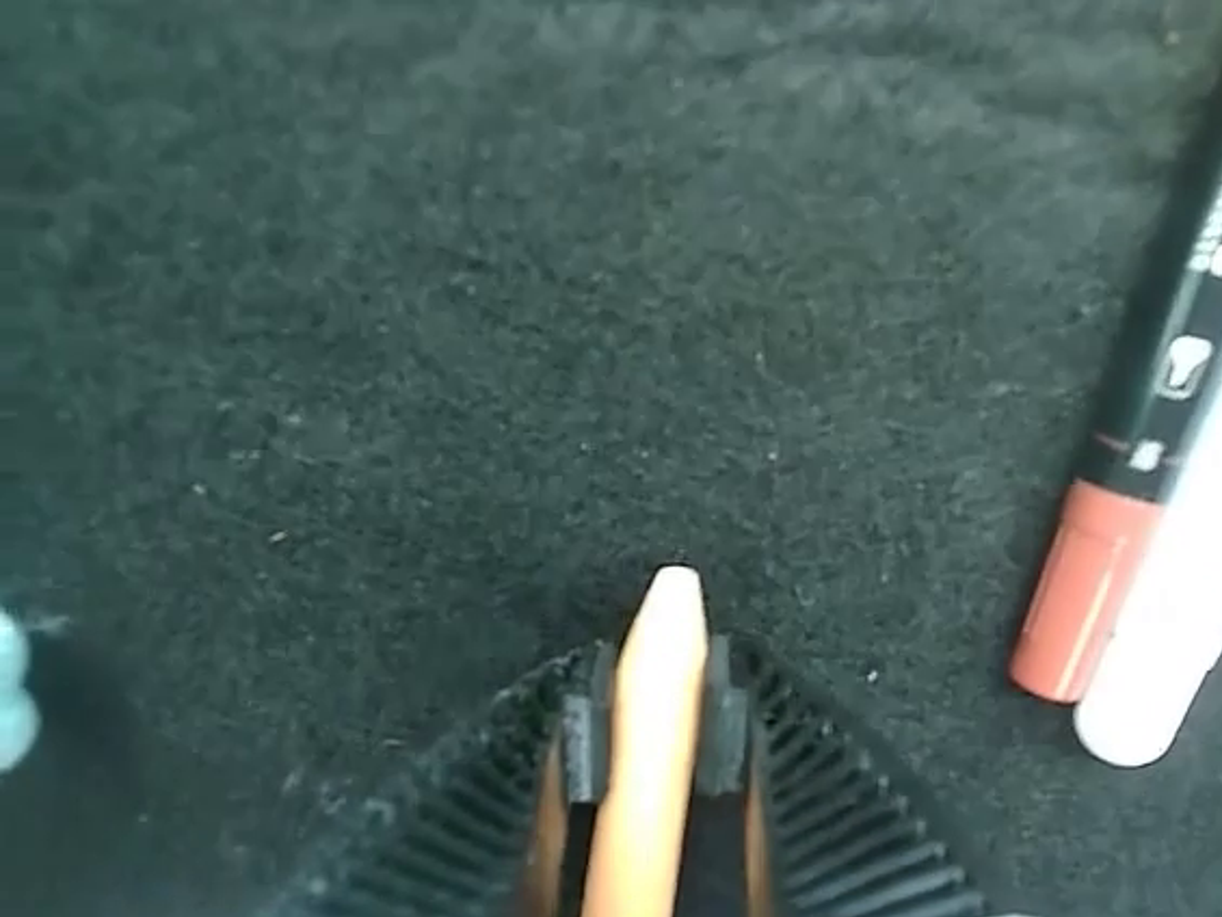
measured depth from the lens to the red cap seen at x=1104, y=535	0.13m
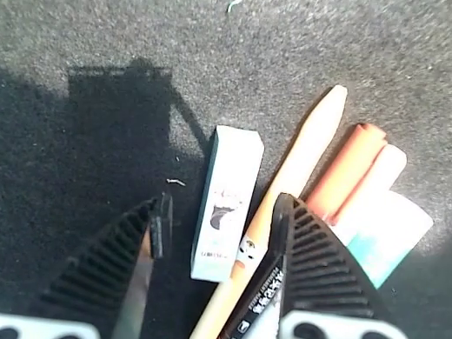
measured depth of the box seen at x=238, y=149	0.15m
